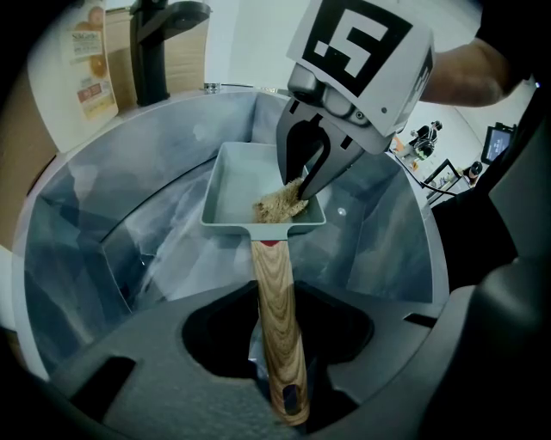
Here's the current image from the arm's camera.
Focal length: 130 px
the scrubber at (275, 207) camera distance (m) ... 0.159
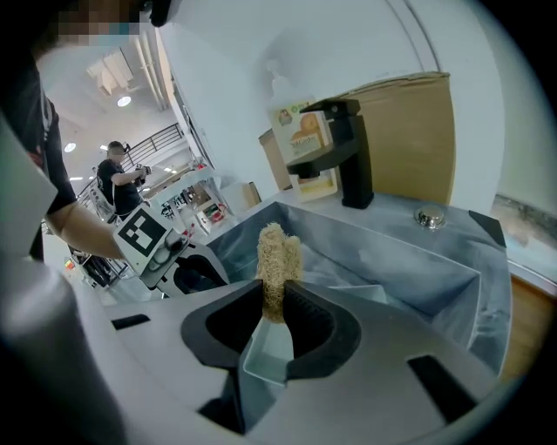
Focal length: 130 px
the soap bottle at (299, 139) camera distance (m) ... 0.220
